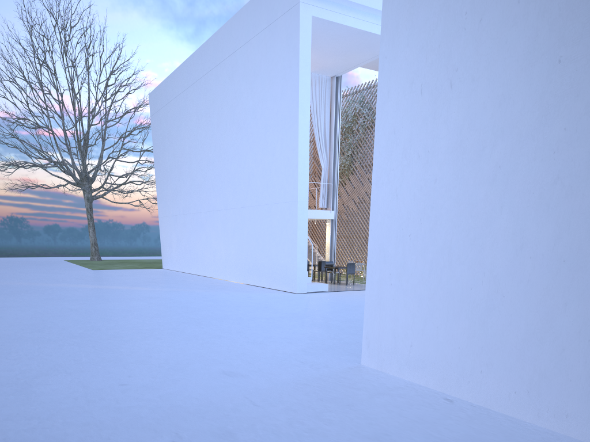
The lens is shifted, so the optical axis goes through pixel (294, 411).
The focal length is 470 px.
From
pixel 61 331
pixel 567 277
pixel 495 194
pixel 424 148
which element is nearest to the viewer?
pixel 567 277

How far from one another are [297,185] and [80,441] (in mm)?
6318

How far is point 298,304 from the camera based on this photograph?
642 centimetres

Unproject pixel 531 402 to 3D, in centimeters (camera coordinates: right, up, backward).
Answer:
(113, 5, -227)

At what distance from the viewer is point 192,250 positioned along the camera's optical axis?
1147 cm

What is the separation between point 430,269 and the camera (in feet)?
8.76

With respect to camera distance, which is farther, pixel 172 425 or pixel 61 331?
pixel 61 331

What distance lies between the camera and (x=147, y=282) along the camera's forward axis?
9.50 meters

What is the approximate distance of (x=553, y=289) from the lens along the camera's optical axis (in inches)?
82.3

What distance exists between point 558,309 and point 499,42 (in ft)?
4.02

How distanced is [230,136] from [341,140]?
3861mm

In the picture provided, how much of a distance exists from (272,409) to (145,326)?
2.81 m

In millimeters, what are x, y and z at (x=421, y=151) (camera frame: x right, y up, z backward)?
(690, 1423, -2588)

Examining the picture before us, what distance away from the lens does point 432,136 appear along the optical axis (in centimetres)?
251

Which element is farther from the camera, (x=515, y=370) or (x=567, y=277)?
(x=515, y=370)

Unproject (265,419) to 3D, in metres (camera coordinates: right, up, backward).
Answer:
(-0.14, -0.04, -2.31)

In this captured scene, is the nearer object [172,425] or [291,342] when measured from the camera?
[172,425]

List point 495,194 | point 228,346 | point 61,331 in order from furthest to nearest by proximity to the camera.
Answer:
point 61,331 → point 228,346 → point 495,194

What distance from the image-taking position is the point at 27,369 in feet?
10.3

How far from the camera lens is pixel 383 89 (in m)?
2.75

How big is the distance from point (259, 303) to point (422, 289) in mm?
4019

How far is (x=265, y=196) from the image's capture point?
804 centimetres

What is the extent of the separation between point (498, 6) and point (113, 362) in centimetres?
289
